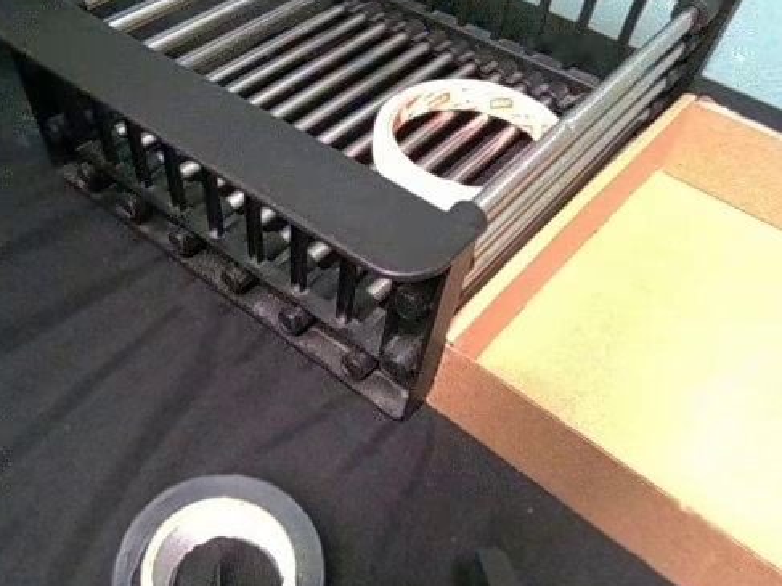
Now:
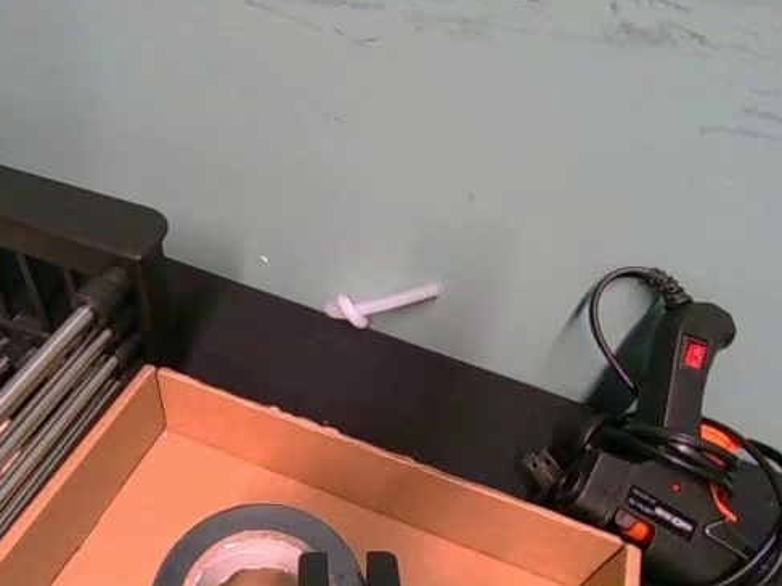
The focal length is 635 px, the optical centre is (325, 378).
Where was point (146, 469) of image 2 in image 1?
[643, 194]
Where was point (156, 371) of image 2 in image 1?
[695, 101]
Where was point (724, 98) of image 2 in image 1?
out of view
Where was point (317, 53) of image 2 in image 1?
out of view
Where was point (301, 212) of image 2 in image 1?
out of view
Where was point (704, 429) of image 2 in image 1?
out of view
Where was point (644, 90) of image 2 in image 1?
out of view
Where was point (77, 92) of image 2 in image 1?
out of view
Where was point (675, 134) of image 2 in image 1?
out of view
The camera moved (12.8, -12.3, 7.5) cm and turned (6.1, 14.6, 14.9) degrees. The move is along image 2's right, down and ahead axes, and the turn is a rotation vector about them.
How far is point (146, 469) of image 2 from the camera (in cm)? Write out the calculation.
In image 1: (643, 194)
Lens distortion: small
Corrected for the turn = (643, 194) rotated by (-6.1, -14.6, -14.9) degrees = (414, 229)
Parallax in x = 414 - 146 = 268 px
Pixels from centre = 414 - 325 = 89 px
Depth = (focal length · move right - pixels from centre · move ahead) / parallax = (635 · 12.8 - 89 · 7.5) / 268 = (8128 - 667.5) / 268 = 7460.5 / 268 = 27.8 cm
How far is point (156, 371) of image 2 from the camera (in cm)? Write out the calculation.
In image 1: (695, 101)
Lens distortion: small
Corrected for the turn = (695, 101) rotated by (-6.1, -14.6, -14.9) degrees = (432, 144)
Parallax in x = 432 - 156 = 276 px
Pixels from centre = 432 - 325 = 107 px
Depth = (focal length · move right - pixels from centre · move ahead) / parallax = (635 · 12.8 - 107 · 7.5) / 276 = (8128 - 802.5) / 276 = 7325.5 / 276 = 26.5 cm
